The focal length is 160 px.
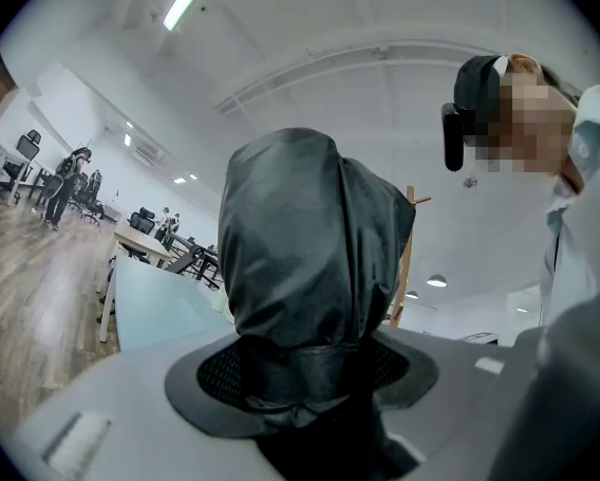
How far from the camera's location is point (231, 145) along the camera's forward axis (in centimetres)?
297.1

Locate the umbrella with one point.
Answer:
(310, 254)

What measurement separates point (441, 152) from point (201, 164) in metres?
4.27

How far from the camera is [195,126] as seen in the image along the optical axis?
7.445 feet

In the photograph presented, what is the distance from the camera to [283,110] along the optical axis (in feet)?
7.89

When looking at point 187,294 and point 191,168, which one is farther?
point 191,168

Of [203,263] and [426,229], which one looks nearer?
[203,263]

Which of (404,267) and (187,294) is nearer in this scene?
(404,267)

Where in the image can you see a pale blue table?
(156, 306)

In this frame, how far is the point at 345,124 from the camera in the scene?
7.662ft

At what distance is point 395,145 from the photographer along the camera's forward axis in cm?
228.7

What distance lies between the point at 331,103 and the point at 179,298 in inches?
121.82

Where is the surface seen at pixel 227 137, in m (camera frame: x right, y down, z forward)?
(-1.498, -2.123, 2.835)

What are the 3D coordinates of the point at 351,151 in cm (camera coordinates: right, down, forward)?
(99.2, -175.0, 282.0)

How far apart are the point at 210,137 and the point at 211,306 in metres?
3.14

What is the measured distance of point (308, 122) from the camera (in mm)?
2524

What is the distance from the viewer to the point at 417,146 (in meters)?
2.08

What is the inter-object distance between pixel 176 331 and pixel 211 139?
11.075ft

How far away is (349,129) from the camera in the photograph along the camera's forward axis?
7.910ft
